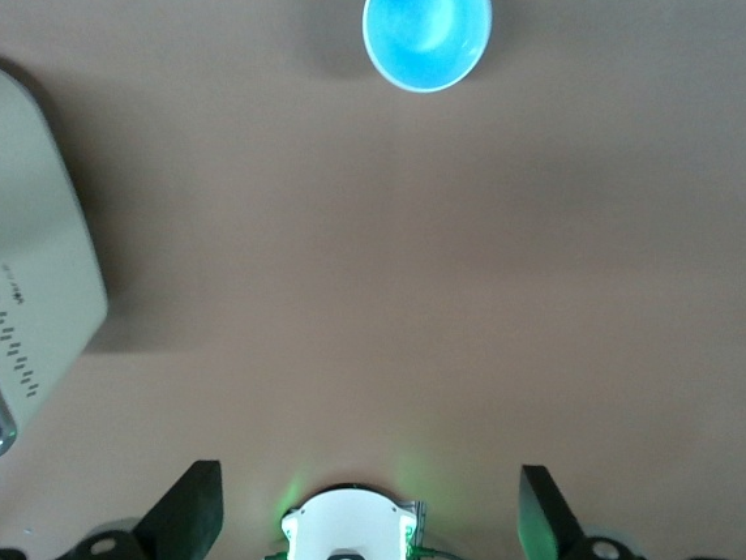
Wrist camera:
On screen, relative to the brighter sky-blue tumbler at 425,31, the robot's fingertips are lower.
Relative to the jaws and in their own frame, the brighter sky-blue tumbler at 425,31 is 26 mm to the right, 235 mm up and 214 mm forward.
